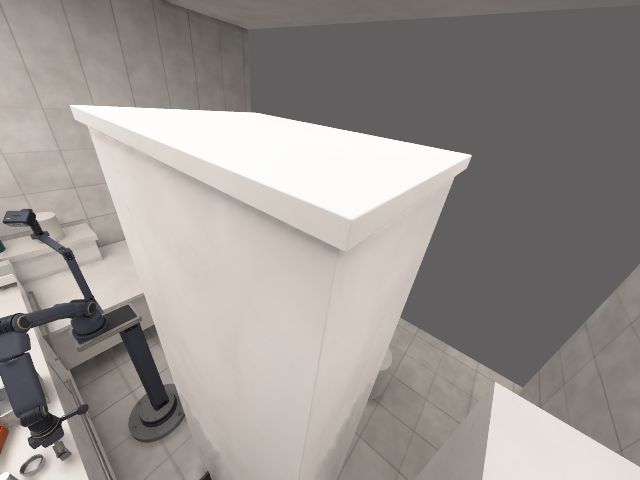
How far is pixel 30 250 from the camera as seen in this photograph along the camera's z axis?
5.966ft

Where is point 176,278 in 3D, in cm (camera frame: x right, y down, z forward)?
(-31.3, 8.4, 53.1)

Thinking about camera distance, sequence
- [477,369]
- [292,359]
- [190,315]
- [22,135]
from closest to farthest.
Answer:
[292,359] < [190,315] < [22,135] < [477,369]

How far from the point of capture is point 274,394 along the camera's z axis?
41.2 cm

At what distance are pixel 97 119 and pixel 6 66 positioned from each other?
221.7cm

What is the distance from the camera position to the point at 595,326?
1623 millimetres

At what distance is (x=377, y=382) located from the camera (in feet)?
6.102

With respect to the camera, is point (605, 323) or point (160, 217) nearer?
point (160, 217)

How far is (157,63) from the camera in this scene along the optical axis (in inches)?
86.53

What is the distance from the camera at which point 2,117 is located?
1665 mm

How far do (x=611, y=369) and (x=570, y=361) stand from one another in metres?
0.437

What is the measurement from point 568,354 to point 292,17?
3.426 m

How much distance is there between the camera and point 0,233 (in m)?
1.858

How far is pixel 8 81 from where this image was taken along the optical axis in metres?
1.629

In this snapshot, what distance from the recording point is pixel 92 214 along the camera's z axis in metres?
2.249

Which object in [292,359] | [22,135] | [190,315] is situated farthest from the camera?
[22,135]

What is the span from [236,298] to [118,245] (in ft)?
9.078

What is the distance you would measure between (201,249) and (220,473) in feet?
4.419

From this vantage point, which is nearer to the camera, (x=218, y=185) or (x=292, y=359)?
(x=218, y=185)

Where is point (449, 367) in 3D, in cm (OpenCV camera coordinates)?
(124.0, 122.1, 233.2)

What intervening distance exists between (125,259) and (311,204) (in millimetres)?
2728

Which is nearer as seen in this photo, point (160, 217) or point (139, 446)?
point (160, 217)

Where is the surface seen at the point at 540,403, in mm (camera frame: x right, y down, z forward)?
(1640, 1216, 1811)
